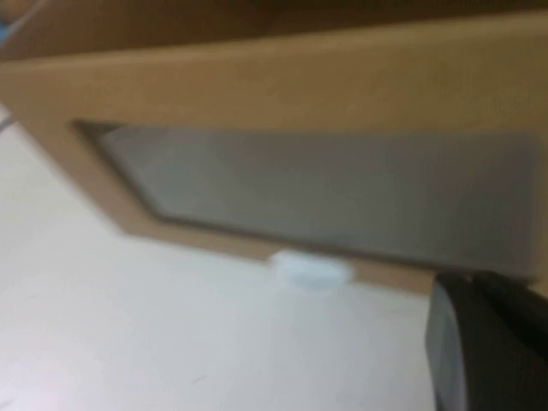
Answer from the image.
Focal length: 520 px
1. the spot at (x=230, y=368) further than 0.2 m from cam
yes
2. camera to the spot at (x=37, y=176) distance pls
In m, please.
0.746 m
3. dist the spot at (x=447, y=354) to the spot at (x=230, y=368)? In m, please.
0.333 m
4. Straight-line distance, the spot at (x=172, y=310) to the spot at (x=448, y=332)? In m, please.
0.403 m
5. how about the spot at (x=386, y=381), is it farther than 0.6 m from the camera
no
